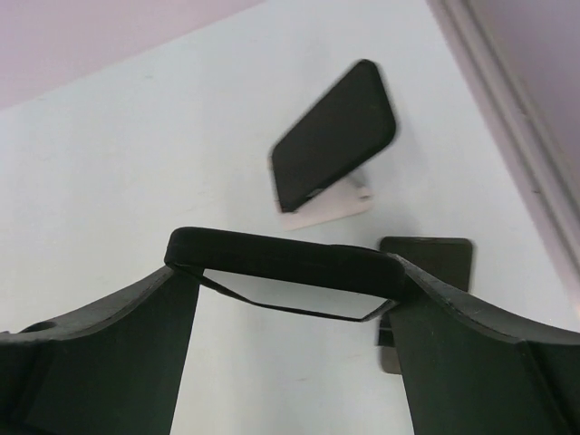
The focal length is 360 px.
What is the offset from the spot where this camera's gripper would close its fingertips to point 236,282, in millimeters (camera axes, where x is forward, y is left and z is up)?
(-30, 18, -4)

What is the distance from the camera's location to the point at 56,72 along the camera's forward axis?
1.899 feet

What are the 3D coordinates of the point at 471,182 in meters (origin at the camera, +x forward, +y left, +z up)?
(0.383, -0.193, 0.041)

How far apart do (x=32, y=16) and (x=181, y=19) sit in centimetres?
20.1

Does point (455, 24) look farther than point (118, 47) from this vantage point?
No

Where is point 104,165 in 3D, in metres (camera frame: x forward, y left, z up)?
(0.534, 0.287, 0.083)

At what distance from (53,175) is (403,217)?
0.53 m

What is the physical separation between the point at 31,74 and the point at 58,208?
236mm

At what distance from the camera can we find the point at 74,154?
55.8 cm

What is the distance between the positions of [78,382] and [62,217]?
553 millimetres

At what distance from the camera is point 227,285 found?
0.421 feet

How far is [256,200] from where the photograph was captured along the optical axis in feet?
1.47

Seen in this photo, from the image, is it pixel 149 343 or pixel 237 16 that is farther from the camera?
pixel 237 16

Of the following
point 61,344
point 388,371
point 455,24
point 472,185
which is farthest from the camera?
point 455,24

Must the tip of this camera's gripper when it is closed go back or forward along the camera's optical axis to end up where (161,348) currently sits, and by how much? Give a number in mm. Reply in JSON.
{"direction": "back", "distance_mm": 44}

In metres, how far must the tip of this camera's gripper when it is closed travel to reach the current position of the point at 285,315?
0.26

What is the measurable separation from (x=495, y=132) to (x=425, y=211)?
12.5cm

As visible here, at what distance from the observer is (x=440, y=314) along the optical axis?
0.09 m

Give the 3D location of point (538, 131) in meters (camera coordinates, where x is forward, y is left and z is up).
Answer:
(0.418, -0.292, 0.105)

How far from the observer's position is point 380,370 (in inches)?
13.89

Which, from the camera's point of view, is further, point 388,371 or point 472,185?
point 472,185

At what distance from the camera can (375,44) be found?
1.540ft

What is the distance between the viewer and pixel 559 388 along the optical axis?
0.05 meters

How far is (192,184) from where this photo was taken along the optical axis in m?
0.48

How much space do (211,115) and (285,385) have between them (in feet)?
1.21

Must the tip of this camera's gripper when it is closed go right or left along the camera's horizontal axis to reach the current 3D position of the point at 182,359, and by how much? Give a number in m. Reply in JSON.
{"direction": "left", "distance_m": 0.039}

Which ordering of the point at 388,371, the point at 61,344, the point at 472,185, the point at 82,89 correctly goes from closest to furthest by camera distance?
the point at 61,344 → the point at 388,371 → the point at 472,185 → the point at 82,89
